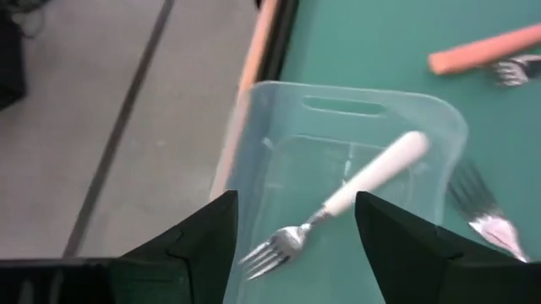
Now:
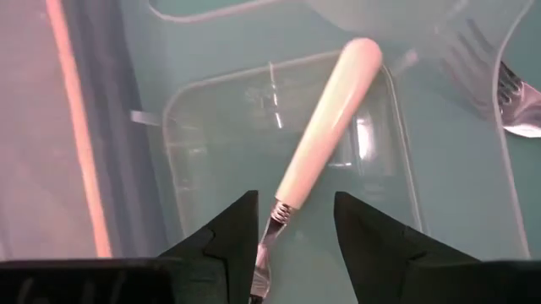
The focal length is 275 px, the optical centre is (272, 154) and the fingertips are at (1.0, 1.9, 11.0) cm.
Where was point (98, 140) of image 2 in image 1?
[242, 144]
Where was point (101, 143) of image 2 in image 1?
[242, 146]
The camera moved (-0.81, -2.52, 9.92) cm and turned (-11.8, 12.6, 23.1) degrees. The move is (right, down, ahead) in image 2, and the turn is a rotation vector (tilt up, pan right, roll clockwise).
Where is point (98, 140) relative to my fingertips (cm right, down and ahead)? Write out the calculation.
Same point in image 1: (242, 144)
Lens distortion: small
Corrected for the turn = (242, 144) rotated by (11.8, -12.6, -23.1) degrees = (165, 112)
Parallax in x = 165 - 98 = 67 px
Pixels from centre = 165 - 272 = -107 px
Depth = (focal length * move right - pixels from centre * move ahead) / parallax = (275 * (-0.81) - (-107) * 9.92) / 67 = (-222.75 - (-1061.44)) / 67 = 838.69 / 67 = 12.5 cm
Right of the camera = (x - centre x) * depth / focal length = (98 - 272) * 12.5 / 275 = -7.9 cm
Down from the camera = (y - centre y) * depth / focal length = (140 - 154) * 12.5 / 275 = -0.6 cm
From the fingertips = (right, down, depth) - fingertips = (-7.9, -0.6, 12.5) - (1.0, 1.9, 11.0) = (-8.9, -2.5, 1.5) cm
Between the fingers? no
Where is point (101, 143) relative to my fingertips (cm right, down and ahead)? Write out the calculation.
Same point in image 1: (242, 146)
Lens distortion: small
Corrected for the turn = (242, 146) rotated by (11.8, -12.6, -23.1) degrees = (166, 114)
Parallax in x = 166 - 101 = 65 px
Pixels from centre = 166 - 272 = -106 px
Depth = (focal length * move right - pixels from centre * move ahead) / parallax = (275 * (-0.81) - (-106) * 9.92) / 65 = (-222.75 - (-1051.52)) / 65 = 828.77 / 65 = 12.8 cm
Right of the camera = (x - centre x) * depth / focal length = (101 - 272) * 12.8 / 275 = -8.0 cm
Down from the camera = (y - centre y) * depth / focal length = (143 - 154) * 12.8 / 275 = -0.5 cm
From the fingertips = (right, down, depth) - fingertips = (-8.0, -0.5, 12.8) - (1.0, 1.9, 11.0) = (-9.0, -2.4, 1.8) cm
Between the fingers? no
